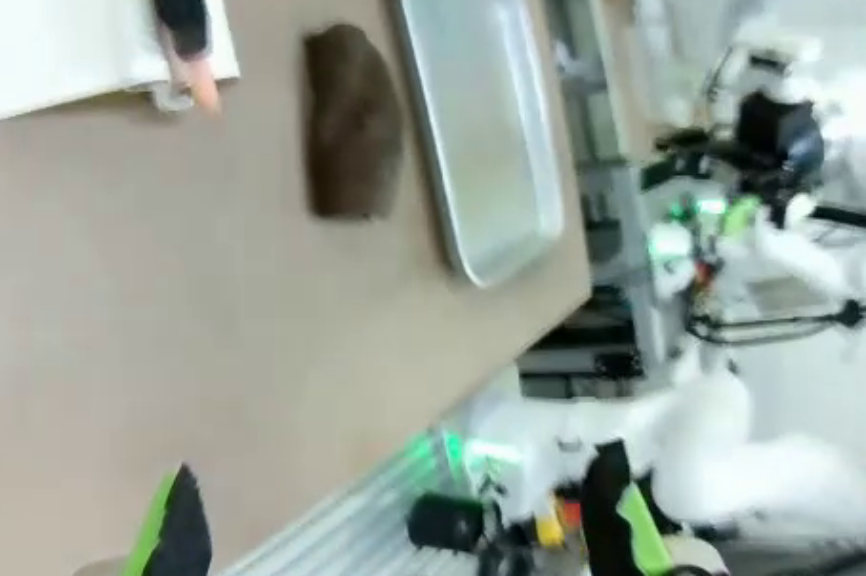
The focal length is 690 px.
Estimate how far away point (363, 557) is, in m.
0.795
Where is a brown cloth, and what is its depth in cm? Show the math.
Pixel: (355, 144)
Edges: (353, 27), (356, 218)
Apparent size = sqrt((356 - 353)**2 + (218 - 27)**2) = 191 px
Physical size ~ 16.3 cm
Distance = focal length * physical size / apparent size = 690 * 16.3 / 191 = 58.9 cm
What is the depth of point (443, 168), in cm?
67.1
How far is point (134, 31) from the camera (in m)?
0.344
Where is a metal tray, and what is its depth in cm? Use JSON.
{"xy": [470, 33], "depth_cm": 79.7}
